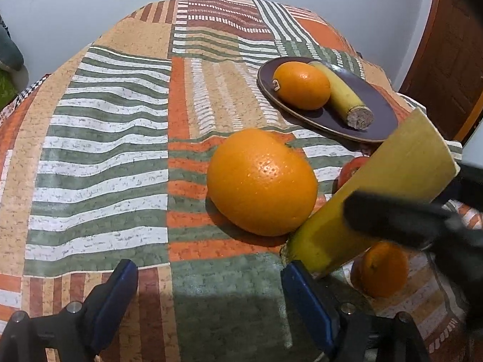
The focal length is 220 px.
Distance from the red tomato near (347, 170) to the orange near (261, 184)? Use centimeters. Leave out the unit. 8.1
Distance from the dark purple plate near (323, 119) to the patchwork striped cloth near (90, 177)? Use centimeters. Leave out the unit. 23.2
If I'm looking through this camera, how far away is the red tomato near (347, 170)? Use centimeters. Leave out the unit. 13.5
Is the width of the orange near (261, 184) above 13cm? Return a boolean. False
